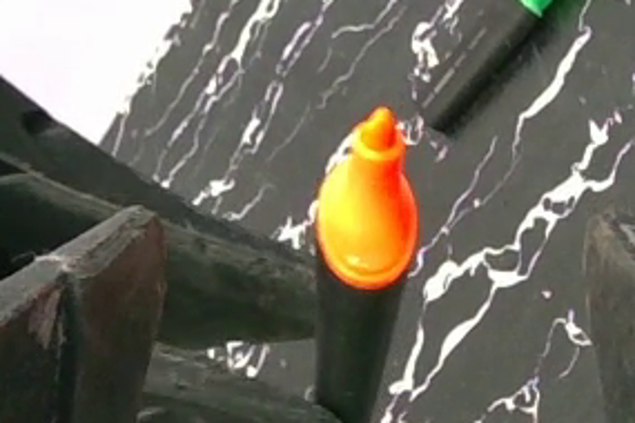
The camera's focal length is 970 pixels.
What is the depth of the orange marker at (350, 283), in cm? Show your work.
Real size ≈ 1.4 cm
Endpoints: (319, 283), (402, 283)
Apparent size = 402 - 319 = 83 px
Depth = focal length * real size / apparent size = 970 * 1.4 / 83 = 16.4 cm
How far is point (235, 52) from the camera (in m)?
0.62
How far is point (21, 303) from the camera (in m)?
0.10
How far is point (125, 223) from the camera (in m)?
0.14
